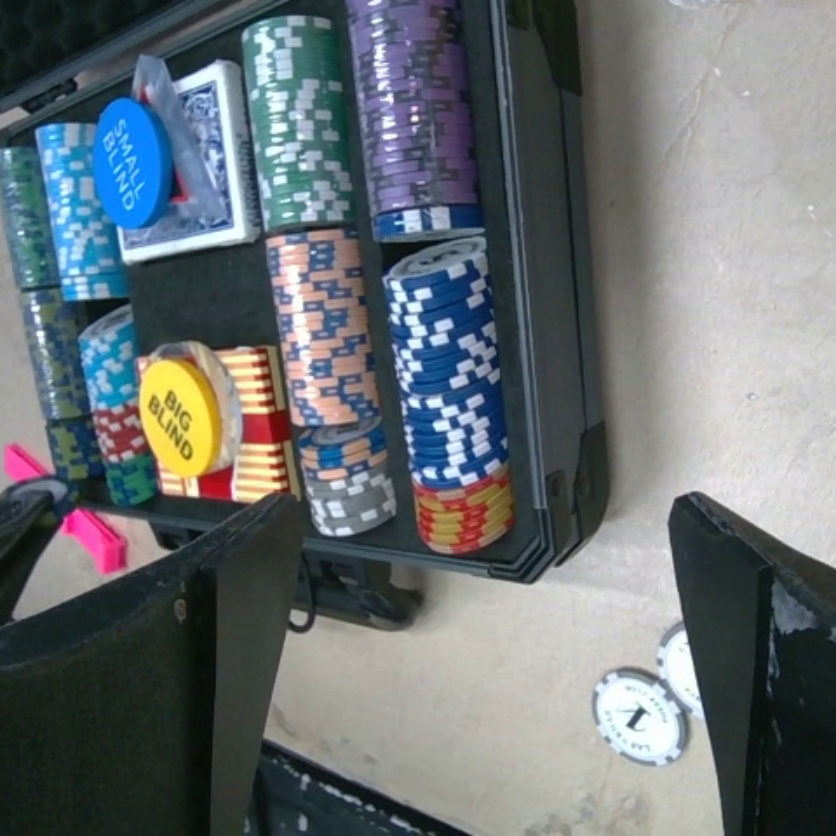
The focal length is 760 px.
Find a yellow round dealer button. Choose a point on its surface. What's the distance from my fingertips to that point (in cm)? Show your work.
Where the fingertips would meet: pixel (484, 507), depth ≈ 15.0 cm
Yellow round dealer button: pixel (178, 410), depth ≈ 30.6 cm
Ahead = object depth − fingertip depth = 30.6 − 15.0 = 15.6 cm
Right of the fingertips ≈ -12.6 cm
Down from the fingertips ≈ -2.3 cm
Straight-line distance = √(ahead² + right² + down²) = √(15.6² + (-12.6)² + (-2.3)²) = 20.2 cm
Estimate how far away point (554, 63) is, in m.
0.239
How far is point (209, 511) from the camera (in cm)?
34.5
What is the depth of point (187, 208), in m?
0.292
